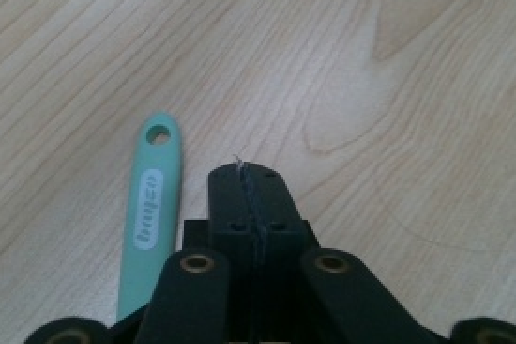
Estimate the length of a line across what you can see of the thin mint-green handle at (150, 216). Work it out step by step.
True size ≈ 1.4 cm
Edges: (128, 214), (175, 219)
Size in the image = sqrt((175 - 128)^2 + (219 - 214)^2) = 47 px
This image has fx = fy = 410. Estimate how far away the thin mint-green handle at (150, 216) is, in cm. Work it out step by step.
Depth = focal length * true size / size in the image = 410 * 1.4 / 47 = 12.2 cm
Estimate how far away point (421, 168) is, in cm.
12.6
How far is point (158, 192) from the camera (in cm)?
12.1
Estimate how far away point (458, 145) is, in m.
0.13
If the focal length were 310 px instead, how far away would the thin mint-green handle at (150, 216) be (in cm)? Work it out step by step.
Depth = focal length * true size / size in the image = 310 * 1.4 / 47 = 9.2 cm
